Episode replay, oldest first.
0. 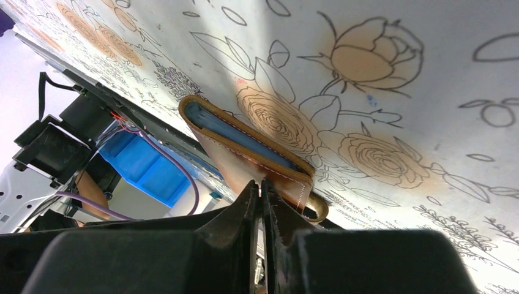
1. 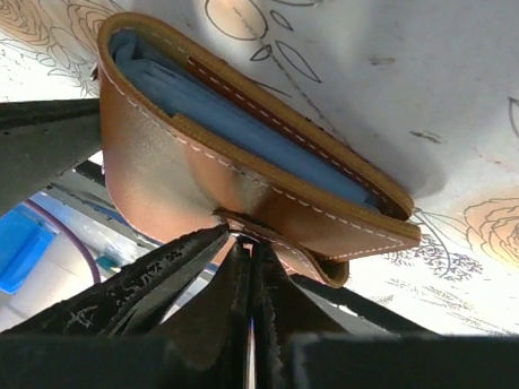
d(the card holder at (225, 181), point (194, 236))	26 millimetres
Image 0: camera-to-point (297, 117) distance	90 millimetres
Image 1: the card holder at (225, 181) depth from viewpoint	106 millimetres
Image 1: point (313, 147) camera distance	102 millimetres
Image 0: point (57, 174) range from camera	380 millimetres
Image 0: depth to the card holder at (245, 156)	126 millimetres
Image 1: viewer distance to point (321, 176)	102 millimetres
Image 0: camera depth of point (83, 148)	407 millimetres
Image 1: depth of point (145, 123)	100 millimetres
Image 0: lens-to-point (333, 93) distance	67 millimetres
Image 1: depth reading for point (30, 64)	156 millimetres
